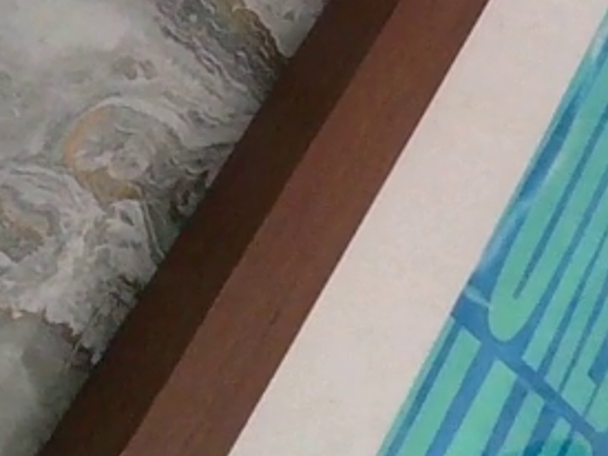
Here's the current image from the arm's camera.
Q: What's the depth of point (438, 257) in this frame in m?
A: 0.188
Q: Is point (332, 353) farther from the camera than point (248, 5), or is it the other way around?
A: point (332, 353)
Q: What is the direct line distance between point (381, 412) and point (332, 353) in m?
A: 0.025
